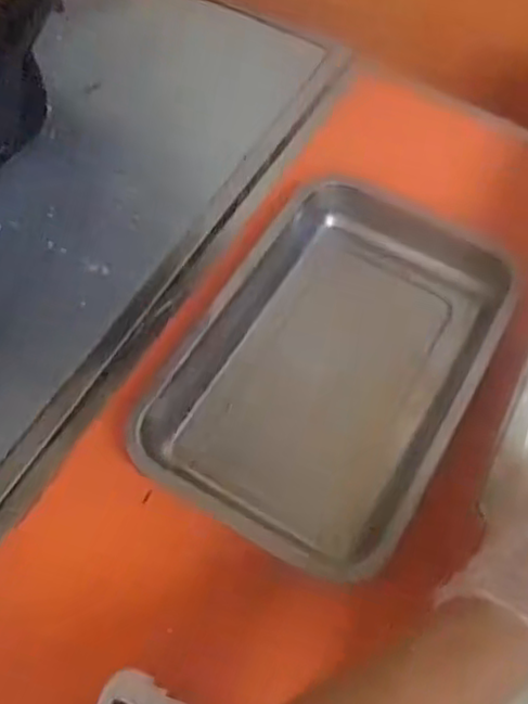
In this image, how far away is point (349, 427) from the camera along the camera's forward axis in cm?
57.5

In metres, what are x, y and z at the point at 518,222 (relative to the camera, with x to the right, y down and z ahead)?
(0.242, -0.122, 0.678)

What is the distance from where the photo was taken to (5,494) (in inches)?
23.13

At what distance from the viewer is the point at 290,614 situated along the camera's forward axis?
21.33 inches

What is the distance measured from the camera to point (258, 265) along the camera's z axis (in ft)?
2.073

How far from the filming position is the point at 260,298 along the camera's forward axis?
2.091ft

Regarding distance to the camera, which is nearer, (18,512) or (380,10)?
(18,512)

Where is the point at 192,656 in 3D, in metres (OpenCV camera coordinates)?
(-0.049, 0.211, 0.541)

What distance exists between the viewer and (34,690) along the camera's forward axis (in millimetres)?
535

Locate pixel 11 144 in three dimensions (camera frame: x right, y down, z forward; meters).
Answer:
(-0.237, -0.196, 0.705)

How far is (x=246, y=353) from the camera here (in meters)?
0.621

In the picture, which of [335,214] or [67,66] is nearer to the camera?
[335,214]

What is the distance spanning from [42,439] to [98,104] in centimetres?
35.8

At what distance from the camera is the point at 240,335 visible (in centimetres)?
62.4

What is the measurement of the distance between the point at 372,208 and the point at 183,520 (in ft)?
1.019

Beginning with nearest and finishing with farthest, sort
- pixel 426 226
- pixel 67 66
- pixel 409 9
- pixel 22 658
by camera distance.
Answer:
1. pixel 22 658
2. pixel 426 226
3. pixel 67 66
4. pixel 409 9

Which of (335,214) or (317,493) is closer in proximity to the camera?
(317,493)

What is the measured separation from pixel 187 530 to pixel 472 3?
2.206 feet

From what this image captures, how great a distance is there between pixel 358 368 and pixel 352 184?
0.590 feet

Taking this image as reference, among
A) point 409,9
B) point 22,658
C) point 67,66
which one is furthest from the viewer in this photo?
point 409,9

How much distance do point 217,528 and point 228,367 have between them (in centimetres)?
12.8

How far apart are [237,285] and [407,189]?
0.204 m

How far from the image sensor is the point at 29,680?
537 millimetres
